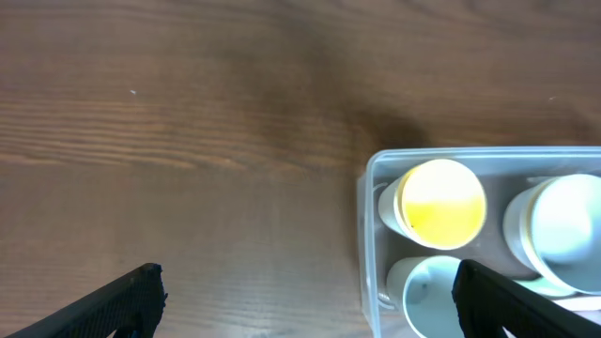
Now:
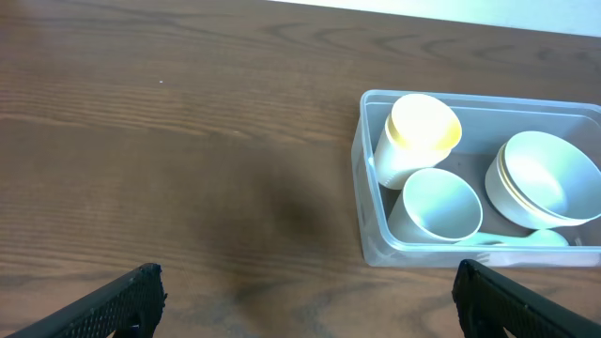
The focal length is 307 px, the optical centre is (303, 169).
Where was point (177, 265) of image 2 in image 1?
[185, 321]
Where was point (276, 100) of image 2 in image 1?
[272, 111]
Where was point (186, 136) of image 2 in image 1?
[173, 171]
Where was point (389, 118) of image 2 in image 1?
[399, 195]
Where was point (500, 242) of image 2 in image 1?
hidden
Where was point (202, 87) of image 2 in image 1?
[182, 97]
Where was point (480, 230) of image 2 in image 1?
hidden
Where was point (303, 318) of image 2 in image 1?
out of view
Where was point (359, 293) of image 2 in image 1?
out of view
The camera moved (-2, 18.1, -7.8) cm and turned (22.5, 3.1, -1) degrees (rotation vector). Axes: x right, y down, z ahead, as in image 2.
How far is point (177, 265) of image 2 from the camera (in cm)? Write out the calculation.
In image 1: (185, 321)
Lens distortion: small
Corrected for the turn = (185, 321) rotated by (-22.5, -3.1, 1) degrees = (112, 525)
Shift in y = 525 − 265 = 260 px
Pixels from centre = 525 − 169 = 356 px
Depth = (focal length × move down − pixels from centre × move ahead) ÷ shift = (307 × 18.1 − 356 × (-7.8)) ÷ 260 = (5556.7 − (-2776.8)) ÷ 260 = 8333.5 ÷ 260 = 32.1 cm
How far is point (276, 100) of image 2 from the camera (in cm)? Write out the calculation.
In image 1: (272, 111)
Lens distortion: small
Corrected for the turn = (272, 111) rotated by (-22.5, -3.1, 1) degrees = (255, 232)
Shift in y = 232 − 100 = 132 px
Pixels from centre = 232 − 169 = 63 px
Depth = (focal length × move down − pixels from centre × move ahead) ÷ shift = (307 × 18.1 − 63 × (-7.8)) ÷ 132 = (5556.7 − (-491.4)) ÷ 132 = 6048.1 ÷ 132 = 45.8 cm
